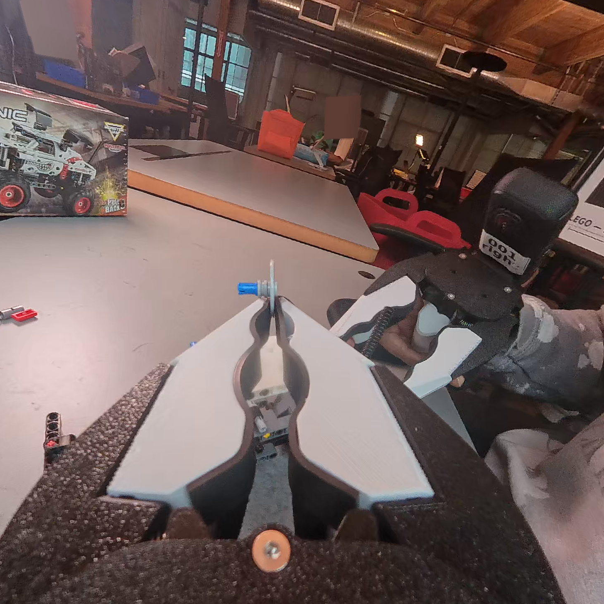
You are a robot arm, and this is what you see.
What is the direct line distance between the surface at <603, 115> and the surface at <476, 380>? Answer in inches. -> Around 287.6 inches
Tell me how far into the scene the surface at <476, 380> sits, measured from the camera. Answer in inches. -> Around 16.7 inches
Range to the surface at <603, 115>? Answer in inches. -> Around 223.7 inches
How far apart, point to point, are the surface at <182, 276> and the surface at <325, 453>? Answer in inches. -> Around 15.8 inches
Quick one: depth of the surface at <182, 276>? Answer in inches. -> Around 16.9 inches
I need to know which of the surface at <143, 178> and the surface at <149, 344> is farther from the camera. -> The surface at <143, 178>
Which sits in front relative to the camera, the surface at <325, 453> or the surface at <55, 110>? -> The surface at <325, 453>
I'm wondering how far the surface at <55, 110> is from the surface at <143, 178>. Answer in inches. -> Around 11.1 inches
